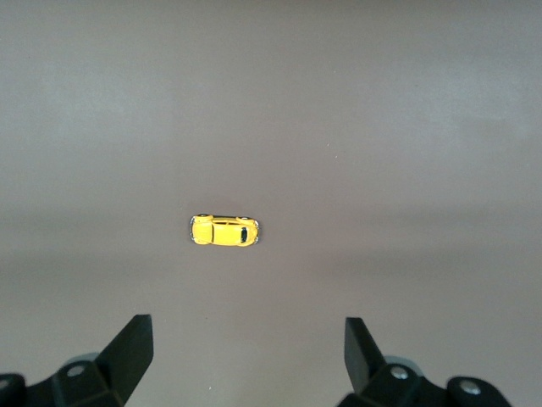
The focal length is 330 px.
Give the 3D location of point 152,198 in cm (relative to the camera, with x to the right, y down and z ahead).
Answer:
(-19.9, -1.0, 54.2)

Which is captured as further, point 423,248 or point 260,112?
point 423,248

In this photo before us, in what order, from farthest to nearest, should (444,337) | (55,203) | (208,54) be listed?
(444,337)
(55,203)
(208,54)

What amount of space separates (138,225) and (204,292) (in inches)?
6.38

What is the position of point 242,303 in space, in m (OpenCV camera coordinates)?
(-0.054, 0.174, 0.576)

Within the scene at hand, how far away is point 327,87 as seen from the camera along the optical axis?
1.677 feet

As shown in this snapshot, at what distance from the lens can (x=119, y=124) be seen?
1.705 ft

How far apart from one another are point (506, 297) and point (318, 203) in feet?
1.25

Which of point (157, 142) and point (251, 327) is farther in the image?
point (251, 327)

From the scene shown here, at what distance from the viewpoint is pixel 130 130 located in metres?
0.52

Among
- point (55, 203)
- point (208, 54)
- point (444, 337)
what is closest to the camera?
point (208, 54)

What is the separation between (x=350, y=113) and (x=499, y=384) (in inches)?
22.49

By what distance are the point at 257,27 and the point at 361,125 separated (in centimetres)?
21.9

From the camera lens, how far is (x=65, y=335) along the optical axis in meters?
0.59

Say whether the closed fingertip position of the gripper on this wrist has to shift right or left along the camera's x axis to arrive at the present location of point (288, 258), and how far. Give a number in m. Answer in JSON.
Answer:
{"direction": "right", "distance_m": 0.037}

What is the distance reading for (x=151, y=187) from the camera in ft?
1.77

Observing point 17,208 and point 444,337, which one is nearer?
point 17,208

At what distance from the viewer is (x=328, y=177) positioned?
0.54m

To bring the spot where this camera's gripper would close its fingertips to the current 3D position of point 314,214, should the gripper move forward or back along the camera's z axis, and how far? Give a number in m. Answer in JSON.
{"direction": "forward", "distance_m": 0.384}

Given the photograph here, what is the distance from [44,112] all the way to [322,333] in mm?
593

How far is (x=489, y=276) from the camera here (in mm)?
568

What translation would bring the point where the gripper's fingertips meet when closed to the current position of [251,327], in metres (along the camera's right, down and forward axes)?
(-0.029, 0.160, 0.421)

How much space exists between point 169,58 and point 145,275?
1.174 ft

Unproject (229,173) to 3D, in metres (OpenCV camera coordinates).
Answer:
(-0.072, -0.051, 0.536)

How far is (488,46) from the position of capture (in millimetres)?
501

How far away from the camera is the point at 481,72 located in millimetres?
508

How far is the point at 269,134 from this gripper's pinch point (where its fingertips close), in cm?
39.9
